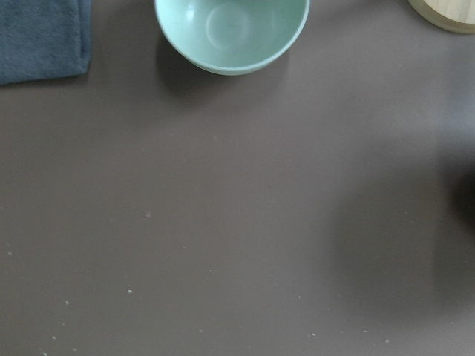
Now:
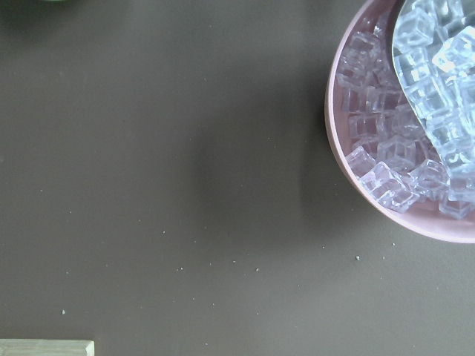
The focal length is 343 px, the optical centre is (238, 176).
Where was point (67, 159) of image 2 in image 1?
[212, 218]
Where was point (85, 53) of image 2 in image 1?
[238, 120]
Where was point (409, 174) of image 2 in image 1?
out of view
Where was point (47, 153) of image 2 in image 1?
[193, 212]
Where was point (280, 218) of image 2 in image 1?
[413, 291]
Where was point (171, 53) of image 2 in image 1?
[318, 126]
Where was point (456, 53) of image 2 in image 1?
out of view
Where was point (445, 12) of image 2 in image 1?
out of view
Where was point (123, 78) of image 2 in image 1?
[272, 146]
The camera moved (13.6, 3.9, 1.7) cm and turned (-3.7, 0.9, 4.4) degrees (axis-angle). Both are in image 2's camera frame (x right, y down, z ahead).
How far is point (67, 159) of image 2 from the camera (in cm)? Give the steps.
Match in image 1: (212, 218)
Lens distortion: small
Corrected for the turn = (212, 218) rotated by (3.7, -0.9, -4.4) degrees = (209, 198)
Shift in x = 209 - 67 = 142 px
Pixels from centre = 209 - 238 = -29 px
Depth = (focal length * move right - pixels from centre * move ahead) / shift = (343 * 13.6 - (-29) * 1.7) / 142 = (4664.8 - (-49.3)) / 142 = 4714.1 / 142 = 33.2 cm
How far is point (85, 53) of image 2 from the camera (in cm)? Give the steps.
Match in image 1: (238, 120)
Lens distortion: small
Corrected for the turn = (238, 120) rotated by (3.7, -0.9, -4.4) degrees = (227, 97)
Shift in x = 227 - 85 = 142 px
Pixels from centre = 227 - 238 = -11 px
Depth = (focal length * move right - pixels from centre * move ahead) / shift = (343 * 13.6 - (-11) * 1.7) / 142 = (4664.8 - (-18.7)) / 142 = 4683.5 / 142 = 33.0 cm
